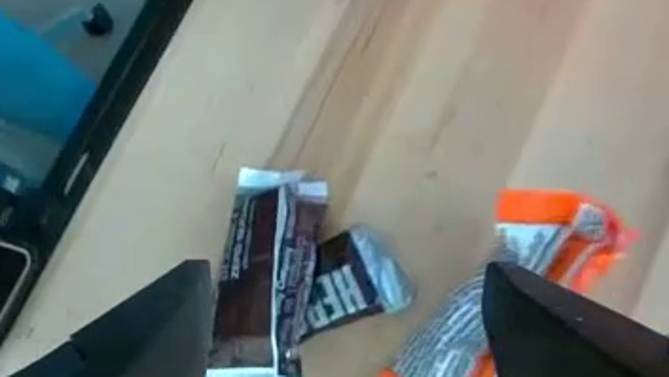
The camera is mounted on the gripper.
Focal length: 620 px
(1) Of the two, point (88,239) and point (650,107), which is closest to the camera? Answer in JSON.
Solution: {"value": "point (650,107)"}
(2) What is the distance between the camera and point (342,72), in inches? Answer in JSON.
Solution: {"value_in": 8.7}
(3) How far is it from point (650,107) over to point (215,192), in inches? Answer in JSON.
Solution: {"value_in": 5.7}
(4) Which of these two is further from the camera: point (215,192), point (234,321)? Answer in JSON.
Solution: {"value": "point (215,192)"}
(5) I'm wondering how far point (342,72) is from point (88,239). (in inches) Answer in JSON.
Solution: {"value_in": 4.4}
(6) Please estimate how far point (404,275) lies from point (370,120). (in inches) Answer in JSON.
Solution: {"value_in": 2.2}
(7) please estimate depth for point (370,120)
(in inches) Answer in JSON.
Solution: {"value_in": 8.4}
